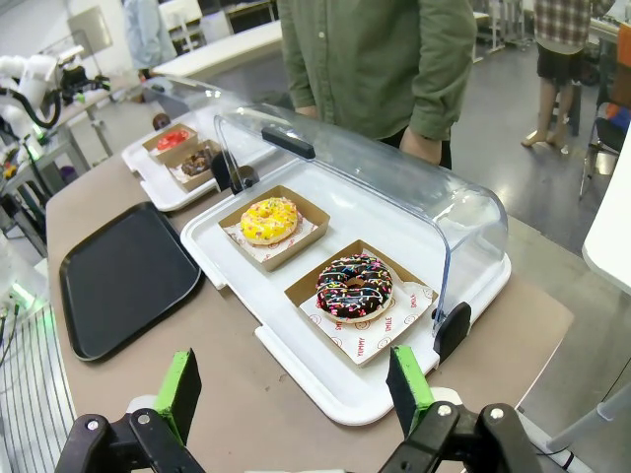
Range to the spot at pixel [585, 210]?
139.9 cm
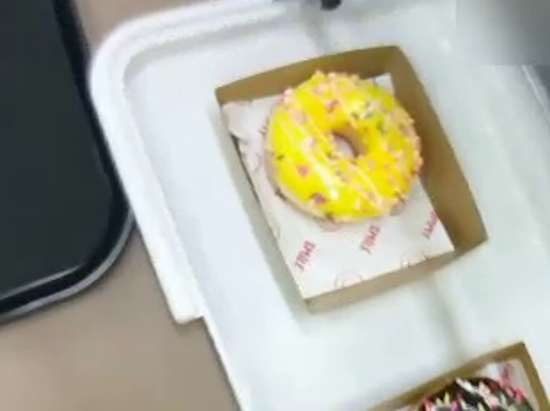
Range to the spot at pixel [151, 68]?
34.1 cm
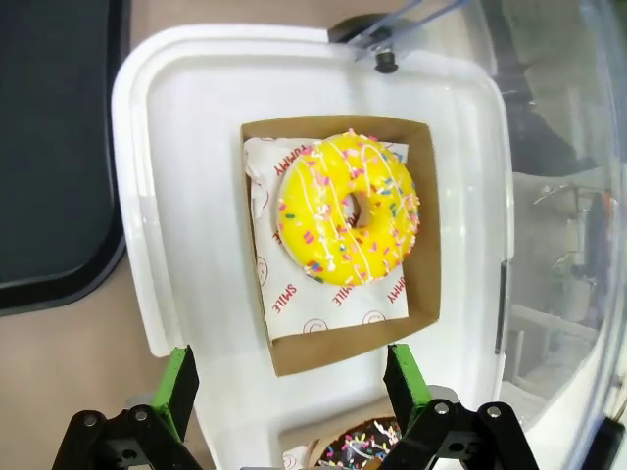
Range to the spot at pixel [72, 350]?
18.6 cm
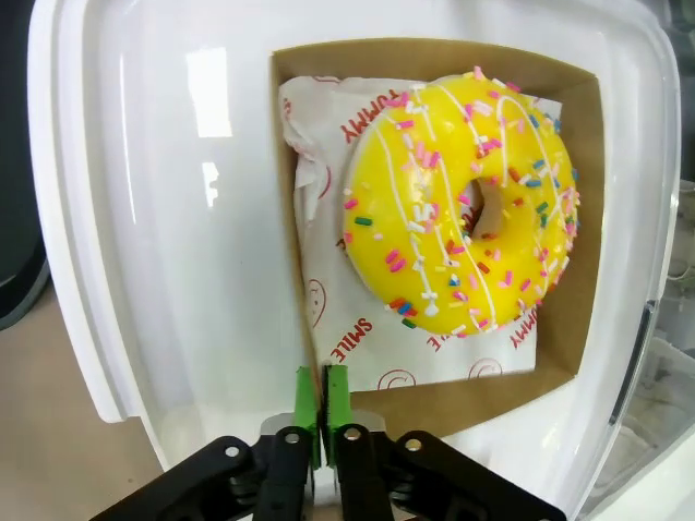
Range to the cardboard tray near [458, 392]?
15.7 cm
